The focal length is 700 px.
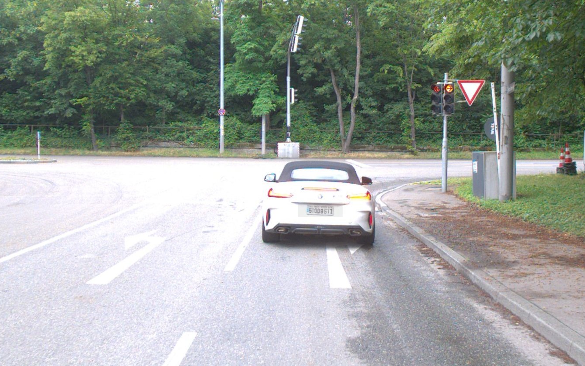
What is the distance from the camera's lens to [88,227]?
12.8m

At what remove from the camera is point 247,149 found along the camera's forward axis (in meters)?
47.1

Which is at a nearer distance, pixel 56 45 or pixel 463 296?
pixel 463 296

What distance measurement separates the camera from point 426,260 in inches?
392

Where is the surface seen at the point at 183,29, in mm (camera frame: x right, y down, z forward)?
(-7545, -10118, 48810)

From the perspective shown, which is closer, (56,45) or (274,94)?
(56,45)

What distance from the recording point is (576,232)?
37.9 ft

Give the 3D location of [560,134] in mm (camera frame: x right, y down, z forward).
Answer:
(18385, -3177, 47348)

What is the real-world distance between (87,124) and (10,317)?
41071 millimetres

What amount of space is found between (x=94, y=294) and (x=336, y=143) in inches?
1584

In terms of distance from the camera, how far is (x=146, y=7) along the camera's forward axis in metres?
46.9

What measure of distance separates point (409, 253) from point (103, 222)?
621 centimetres

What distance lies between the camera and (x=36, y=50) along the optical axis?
48.8 meters

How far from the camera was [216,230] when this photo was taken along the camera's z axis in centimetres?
1302

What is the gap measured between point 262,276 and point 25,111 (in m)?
43.1

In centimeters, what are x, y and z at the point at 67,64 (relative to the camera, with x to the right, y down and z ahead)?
(-1394, -703, 4431)

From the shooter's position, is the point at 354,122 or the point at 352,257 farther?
the point at 354,122

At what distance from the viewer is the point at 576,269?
8.43 metres

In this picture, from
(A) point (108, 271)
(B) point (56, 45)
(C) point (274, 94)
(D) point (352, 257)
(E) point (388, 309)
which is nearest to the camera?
(E) point (388, 309)

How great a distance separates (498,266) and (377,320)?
112 inches

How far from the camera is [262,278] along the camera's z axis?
850 centimetres

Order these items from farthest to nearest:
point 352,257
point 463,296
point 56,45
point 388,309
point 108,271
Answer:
point 56,45
point 352,257
point 108,271
point 463,296
point 388,309

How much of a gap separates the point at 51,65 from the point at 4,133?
7.23 m
